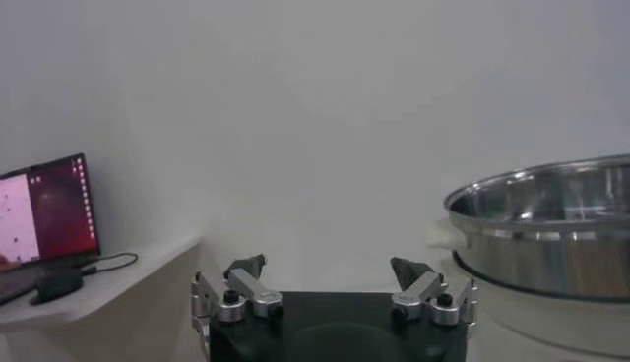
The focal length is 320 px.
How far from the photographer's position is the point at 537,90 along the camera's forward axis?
0.612 meters

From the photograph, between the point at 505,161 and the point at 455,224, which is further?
the point at 505,161

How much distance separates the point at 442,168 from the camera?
67.0 cm

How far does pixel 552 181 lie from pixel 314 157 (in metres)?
0.432

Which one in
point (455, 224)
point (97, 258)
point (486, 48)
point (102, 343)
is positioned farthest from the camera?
point (102, 343)

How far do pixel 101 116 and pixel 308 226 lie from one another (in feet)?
1.893

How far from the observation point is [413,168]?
2.231 feet

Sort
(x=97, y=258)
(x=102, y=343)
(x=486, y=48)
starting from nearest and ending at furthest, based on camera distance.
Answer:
(x=486, y=48)
(x=97, y=258)
(x=102, y=343)

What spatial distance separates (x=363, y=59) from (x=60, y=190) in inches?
31.13

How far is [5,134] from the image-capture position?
0.841 meters

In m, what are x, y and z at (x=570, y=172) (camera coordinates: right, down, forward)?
(0.375, -0.014, 0.474)

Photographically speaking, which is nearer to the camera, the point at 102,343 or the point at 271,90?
the point at 271,90

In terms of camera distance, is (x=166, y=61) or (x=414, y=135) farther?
(x=166, y=61)

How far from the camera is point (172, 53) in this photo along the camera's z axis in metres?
0.740

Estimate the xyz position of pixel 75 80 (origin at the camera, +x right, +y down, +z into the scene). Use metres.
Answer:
(-0.595, -0.252, 0.790)

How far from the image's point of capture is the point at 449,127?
654 mm

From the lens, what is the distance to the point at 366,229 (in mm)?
718

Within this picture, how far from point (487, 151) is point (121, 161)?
33.15 inches

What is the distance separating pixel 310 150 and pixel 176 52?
38.2 cm

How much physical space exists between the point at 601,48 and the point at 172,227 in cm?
96.7

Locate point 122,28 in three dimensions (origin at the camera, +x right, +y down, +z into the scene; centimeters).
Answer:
(-45.5, -36.2, 75.2)

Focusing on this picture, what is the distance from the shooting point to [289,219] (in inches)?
29.34

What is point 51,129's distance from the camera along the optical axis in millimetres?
817
